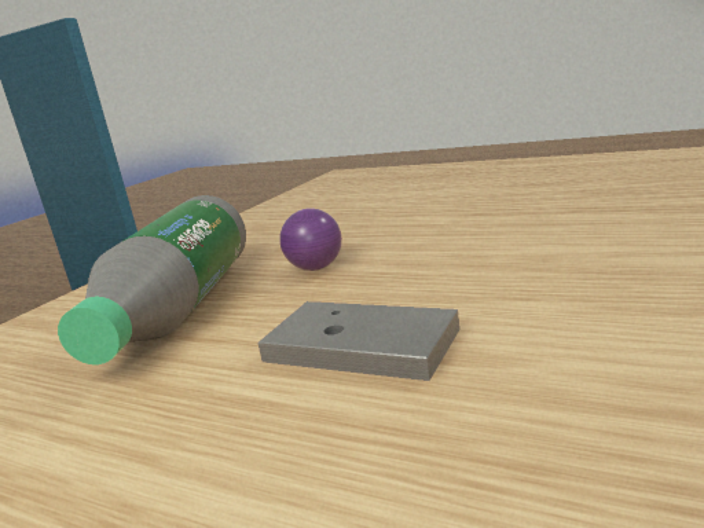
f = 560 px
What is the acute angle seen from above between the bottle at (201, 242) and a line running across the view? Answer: 84 degrees
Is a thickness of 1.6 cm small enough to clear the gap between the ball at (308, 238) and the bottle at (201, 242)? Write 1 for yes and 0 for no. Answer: 1
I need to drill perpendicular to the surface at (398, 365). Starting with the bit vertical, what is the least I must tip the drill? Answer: 90 degrees
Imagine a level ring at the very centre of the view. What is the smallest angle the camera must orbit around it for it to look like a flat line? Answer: 19 degrees
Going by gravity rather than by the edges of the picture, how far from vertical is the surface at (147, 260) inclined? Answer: 48 degrees
